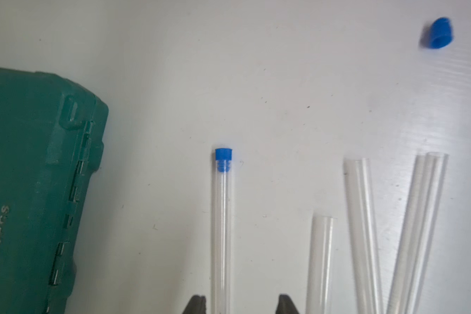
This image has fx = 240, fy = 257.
Input: Which edge should a side-to-side scan start from, right or left, if the blue stopper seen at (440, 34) is meant to come after the test tube seen at (222, 153)?
Output: left
Input: Viewing this image upside down (turned, not mirrored), which side of the test tube seen at (222, 153) is the blue stopper on, right or left?
Output: left
Input: After applying np.flipud to the image, which would appear higher, the test tube seen at (222, 153) or the blue stopper?
Output: the test tube
Input: Suppose a haze effect is added that grows stronger toward the top of the picture; which of the blue stopper or the slender tube seen at (431, 163) looks hazier?
Output: the blue stopper
Input: In the picture, is moving to the slender tube seen at (431, 163) from the centre a move away from or towards the right edge?
Output: towards
